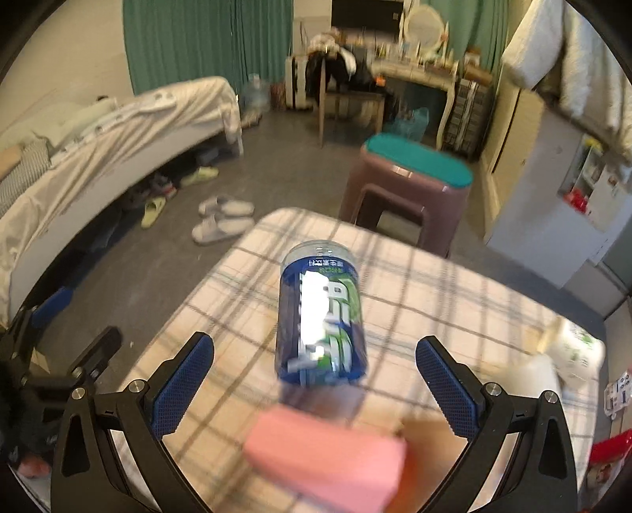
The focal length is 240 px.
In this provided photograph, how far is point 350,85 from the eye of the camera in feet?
4.20

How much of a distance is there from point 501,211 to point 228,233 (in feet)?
4.09

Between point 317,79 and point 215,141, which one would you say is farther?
point 215,141

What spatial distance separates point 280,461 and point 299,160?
1607mm

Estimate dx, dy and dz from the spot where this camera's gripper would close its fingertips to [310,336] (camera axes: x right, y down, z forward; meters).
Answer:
(-0.005, 0.010, 0.025)

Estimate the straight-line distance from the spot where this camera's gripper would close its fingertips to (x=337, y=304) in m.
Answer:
0.04

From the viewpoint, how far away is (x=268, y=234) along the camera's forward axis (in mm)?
305

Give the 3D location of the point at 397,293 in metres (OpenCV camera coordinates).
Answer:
(0.088, 0.031, 0.252)

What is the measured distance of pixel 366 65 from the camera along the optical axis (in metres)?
1.27

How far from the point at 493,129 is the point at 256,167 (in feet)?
6.25

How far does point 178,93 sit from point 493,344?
1.61m

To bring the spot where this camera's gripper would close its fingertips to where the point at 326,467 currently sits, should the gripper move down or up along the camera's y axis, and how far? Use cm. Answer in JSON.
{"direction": "down", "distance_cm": 8.0}

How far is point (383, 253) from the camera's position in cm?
28.7

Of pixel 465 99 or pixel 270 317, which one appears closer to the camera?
pixel 270 317

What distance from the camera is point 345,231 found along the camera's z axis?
31.1cm

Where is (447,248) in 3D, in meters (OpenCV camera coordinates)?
(0.376, -0.049, 0.626)

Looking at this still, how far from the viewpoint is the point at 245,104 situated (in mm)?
2148

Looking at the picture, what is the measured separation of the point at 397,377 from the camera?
0.638 ft

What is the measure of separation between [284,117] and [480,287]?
8.204 ft

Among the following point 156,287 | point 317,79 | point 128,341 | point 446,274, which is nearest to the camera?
point 446,274

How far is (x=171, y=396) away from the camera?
65 millimetres

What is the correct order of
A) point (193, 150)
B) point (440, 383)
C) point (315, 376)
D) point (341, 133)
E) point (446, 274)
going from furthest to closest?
1. point (341, 133)
2. point (193, 150)
3. point (446, 274)
4. point (315, 376)
5. point (440, 383)

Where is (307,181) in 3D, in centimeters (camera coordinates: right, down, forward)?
(-4.8, -47.5, 132.5)

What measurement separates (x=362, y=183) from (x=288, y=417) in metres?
0.60

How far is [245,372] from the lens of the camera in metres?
0.20

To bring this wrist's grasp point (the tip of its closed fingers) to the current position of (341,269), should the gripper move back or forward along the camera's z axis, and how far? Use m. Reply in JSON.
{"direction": "forward", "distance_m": 0.061}

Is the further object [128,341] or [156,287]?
[156,287]
